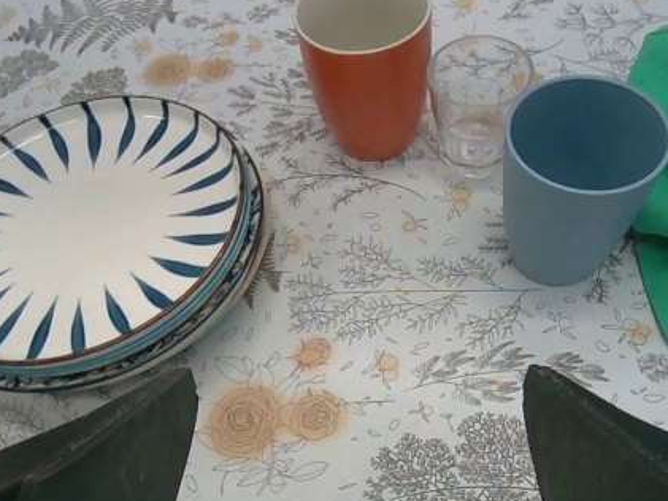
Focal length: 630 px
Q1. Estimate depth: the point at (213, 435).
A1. It's 34.7 centimeters away.

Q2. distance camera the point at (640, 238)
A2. 37.0 centimeters.

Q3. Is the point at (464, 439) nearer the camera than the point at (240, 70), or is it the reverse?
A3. The point at (464, 439) is nearer the lens.

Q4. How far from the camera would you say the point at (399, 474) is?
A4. Approximately 32.0 centimeters.

